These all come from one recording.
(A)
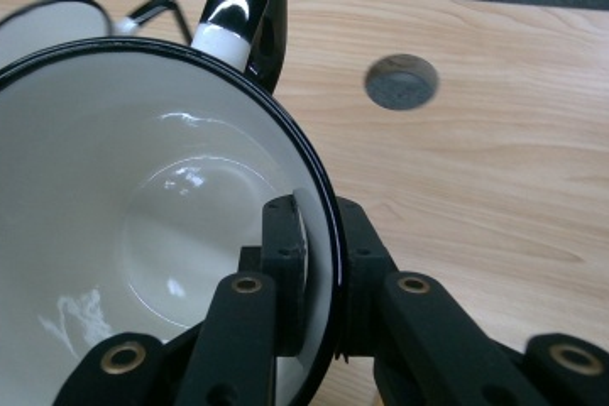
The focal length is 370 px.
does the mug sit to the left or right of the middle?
Left.
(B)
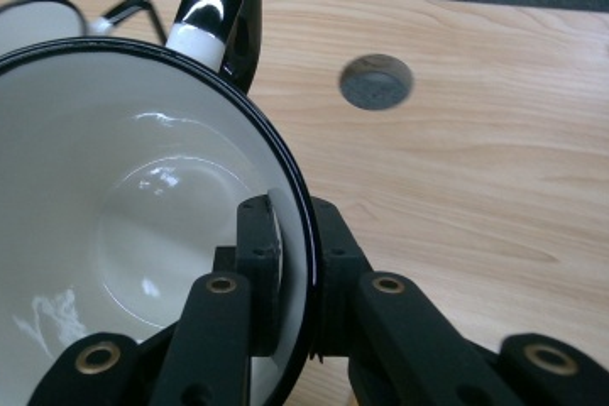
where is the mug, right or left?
Left.
